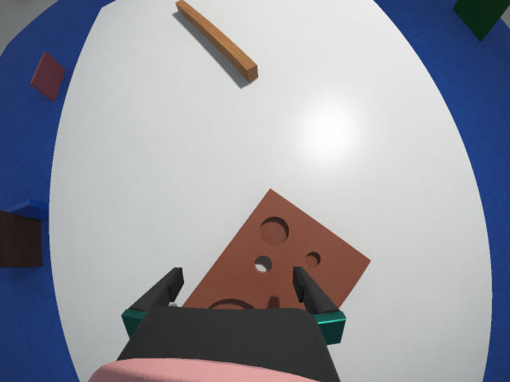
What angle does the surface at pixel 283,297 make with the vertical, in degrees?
90°.

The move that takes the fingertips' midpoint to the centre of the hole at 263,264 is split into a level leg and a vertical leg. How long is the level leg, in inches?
0.6 inches.

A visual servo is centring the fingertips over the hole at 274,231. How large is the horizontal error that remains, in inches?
1.5 inches.

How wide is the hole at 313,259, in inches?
0.5 inches.

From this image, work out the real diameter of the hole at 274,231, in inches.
0.9 inches.

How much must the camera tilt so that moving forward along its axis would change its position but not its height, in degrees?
76°.

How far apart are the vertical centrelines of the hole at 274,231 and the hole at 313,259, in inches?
1.4 inches.

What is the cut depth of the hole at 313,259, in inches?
0.2 inches.

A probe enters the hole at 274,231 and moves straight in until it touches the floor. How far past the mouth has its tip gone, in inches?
0.2 inches.

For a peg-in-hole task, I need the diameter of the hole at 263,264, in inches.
0.5 inches.

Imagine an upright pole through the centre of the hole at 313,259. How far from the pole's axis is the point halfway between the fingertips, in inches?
2.1 inches.

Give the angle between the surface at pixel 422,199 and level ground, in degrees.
0°.

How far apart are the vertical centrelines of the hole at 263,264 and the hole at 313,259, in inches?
1.5 inches.

